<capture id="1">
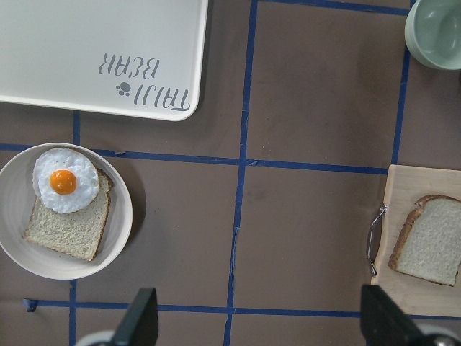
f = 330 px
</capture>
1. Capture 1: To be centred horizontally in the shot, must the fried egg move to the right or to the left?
right
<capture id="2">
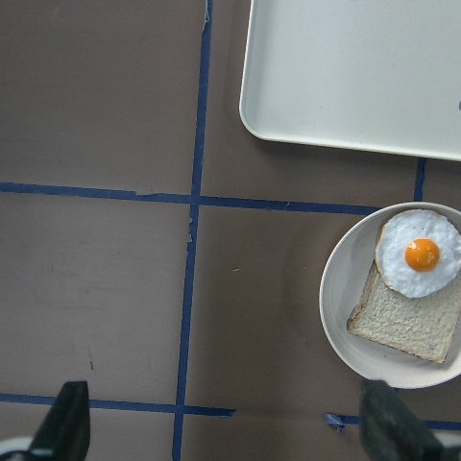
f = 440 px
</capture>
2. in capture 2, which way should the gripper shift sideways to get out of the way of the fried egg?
left
